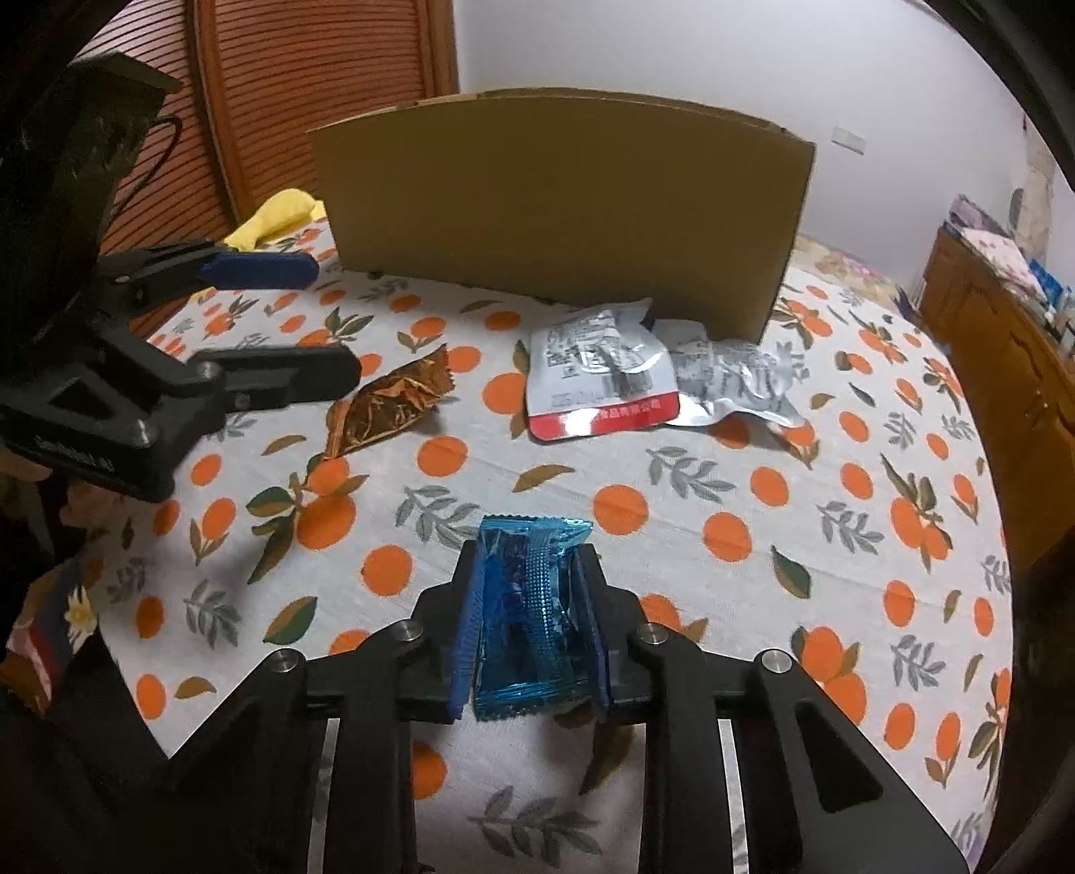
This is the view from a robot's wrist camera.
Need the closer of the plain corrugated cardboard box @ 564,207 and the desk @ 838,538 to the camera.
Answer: It's the desk.
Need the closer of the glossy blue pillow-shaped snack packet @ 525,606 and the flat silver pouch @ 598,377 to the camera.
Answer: It's the glossy blue pillow-shaped snack packet.
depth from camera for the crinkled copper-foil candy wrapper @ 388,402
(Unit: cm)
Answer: 17 cm.
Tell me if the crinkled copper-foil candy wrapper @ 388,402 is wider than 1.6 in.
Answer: No
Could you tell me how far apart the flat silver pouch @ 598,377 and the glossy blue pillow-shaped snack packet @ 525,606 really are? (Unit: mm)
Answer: The distance is about 104 mm.
